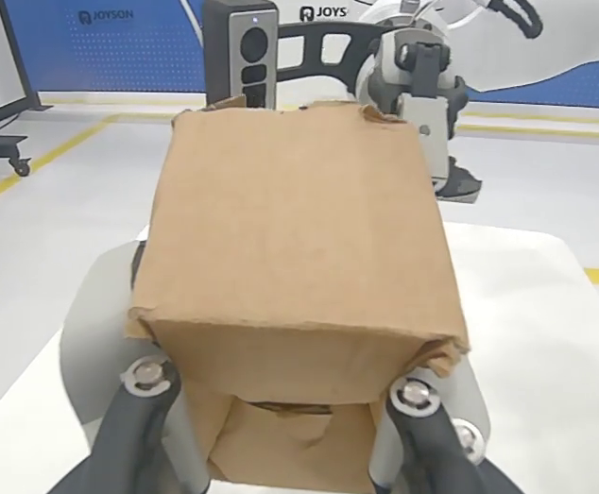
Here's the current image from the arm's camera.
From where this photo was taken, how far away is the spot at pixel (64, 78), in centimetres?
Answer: 328.9
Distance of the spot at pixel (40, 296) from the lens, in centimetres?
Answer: 147.6
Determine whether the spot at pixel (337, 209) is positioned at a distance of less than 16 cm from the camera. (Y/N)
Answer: Y.
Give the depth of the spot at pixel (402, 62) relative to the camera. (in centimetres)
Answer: 23.8
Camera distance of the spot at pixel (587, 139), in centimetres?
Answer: 278.3
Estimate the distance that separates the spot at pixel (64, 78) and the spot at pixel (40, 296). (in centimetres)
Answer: 242.7
